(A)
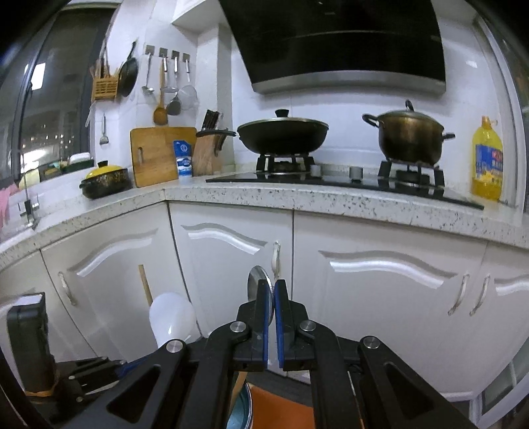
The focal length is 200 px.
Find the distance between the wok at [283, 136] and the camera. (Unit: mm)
561 mm
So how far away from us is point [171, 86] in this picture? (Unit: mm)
747 mm
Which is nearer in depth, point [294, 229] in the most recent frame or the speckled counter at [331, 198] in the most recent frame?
the speckled counter at [331, 198] in the most recent frame
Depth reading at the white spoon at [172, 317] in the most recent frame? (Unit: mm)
158 mm
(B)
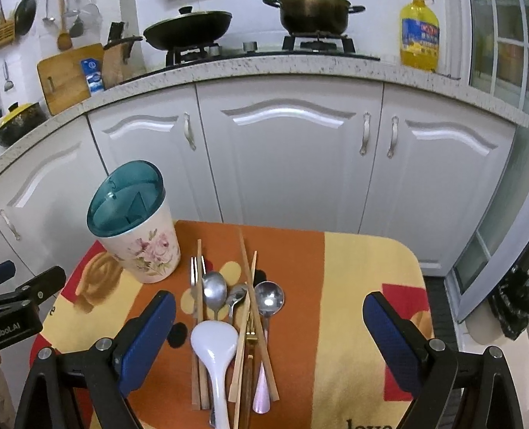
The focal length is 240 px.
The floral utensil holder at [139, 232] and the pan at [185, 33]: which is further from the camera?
the pan
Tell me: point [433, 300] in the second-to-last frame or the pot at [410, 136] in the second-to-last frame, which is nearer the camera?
point [433, 300] in the second-to-last frame
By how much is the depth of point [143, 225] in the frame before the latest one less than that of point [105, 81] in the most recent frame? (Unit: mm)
245 mm
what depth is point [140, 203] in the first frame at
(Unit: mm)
521 mm
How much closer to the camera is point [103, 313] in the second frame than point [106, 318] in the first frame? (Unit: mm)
177 mm
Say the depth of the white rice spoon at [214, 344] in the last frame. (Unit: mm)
227 mm
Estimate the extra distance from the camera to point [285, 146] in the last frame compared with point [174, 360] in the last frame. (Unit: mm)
353 mm
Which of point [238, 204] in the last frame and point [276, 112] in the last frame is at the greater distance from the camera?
point [238, 204] in the last frame
